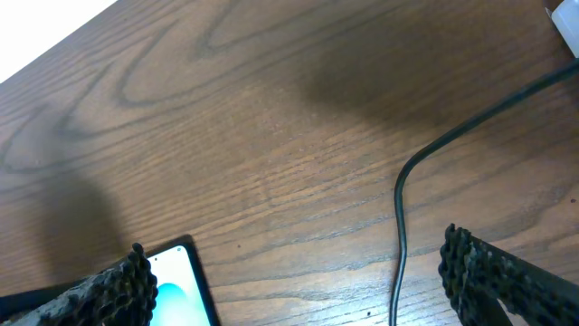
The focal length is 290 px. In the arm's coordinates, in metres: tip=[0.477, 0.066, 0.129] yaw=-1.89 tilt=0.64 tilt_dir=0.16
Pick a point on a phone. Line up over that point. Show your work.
Phone: at (185, 307)
Spot straight below the gripper: (345, 230)
Error right in the image ≈ -0.136 m
Error up in the image ≈ -0.070 m
Image right, in the arm's axes = (cos(yaw), sin(yaw)) = (cos(-1.89), sin(-1.89)) = (-0.314, -0.949)
Image up, in the arm's axes = (-sin(yaw), cos(yaw)) = (0.949, -0.314)
Move = error right × image right + error up × image up = -0.136 × (-0.314, -0.949) + (-0.070) × (0.949, -0.314) = (-0.024, 0.151) m
Target = tip + move = (0.477, 0.066) + (-0.024, 0.151) = (0.453, 0.217) m
Distance to move = √((-0.024)² + 0.151²) = 0.153 m
Lined up before moving (within 0.02 m)? 0.153 ≥ 0.02, so no
